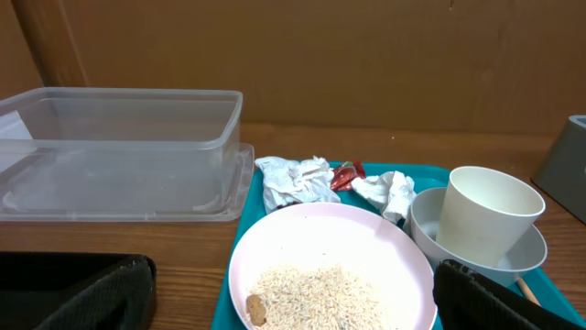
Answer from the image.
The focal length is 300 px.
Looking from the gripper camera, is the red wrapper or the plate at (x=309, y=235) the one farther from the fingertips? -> red wrapper
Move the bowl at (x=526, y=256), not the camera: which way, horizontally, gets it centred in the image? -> left
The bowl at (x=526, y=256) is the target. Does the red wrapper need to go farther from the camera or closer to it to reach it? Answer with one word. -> closer
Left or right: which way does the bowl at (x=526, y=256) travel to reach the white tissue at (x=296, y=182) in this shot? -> left
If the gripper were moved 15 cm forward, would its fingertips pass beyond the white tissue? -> no
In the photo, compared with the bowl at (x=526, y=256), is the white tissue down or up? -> up
